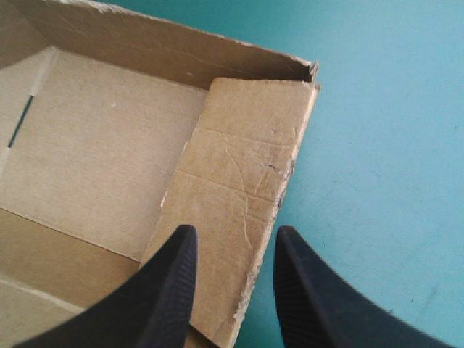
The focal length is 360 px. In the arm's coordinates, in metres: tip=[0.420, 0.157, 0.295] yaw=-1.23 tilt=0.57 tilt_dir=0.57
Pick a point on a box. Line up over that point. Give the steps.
Box: at (146, 125)
Going straight down, the gripper lands at: (253, 241)
Gap right in the picture ≈ -0.114 m
Gap up in the picture ≈ 0.102 m
Picture right, in the arm's axes = (cos(yaw), sin(yaw)) = (cos(-1.23), sin(-1.23)) = (0.334, -0.942)
Picture up, in the arm's axes = (-sin(yaw), cos(yaw)) = (0.942, 0.334)
Move = gap right · picture right + gap up · picture up = -0.114 · (0.334, -0.942) + 0.102 · (0.942, 0.334) = (0.058, 0.141) m
Goal = tip + move = (0.420, 0.157) + (0.058, 0.141) = (0.478, 0.298) m
Length of the move = √(0.058² + 0.141²) = 0.152 m
Lined up to begin with (within 0.02 m)? 0.152 ≥ 0.02, so no
